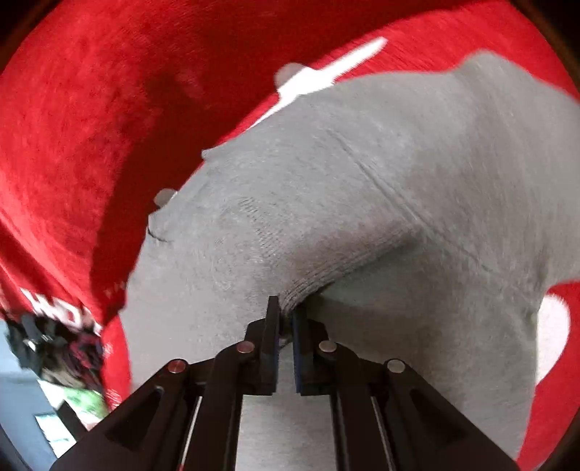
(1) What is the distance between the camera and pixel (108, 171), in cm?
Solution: 18.4
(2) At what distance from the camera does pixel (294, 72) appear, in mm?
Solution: 174
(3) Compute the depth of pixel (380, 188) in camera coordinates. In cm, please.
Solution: 12.0
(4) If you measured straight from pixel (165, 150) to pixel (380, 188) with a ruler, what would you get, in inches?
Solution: 8.7
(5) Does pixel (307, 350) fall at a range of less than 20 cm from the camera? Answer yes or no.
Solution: yes
